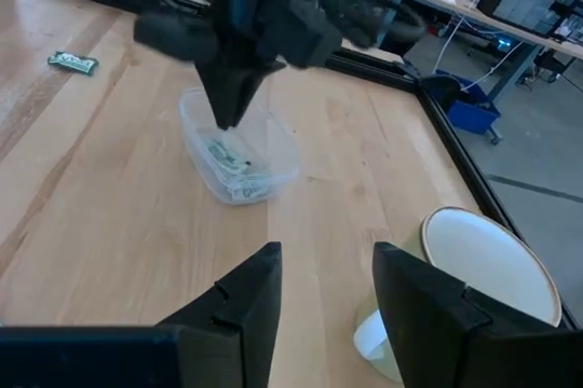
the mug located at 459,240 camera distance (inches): 8.9
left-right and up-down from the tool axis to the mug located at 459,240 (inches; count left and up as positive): [-3.8, -2.0]
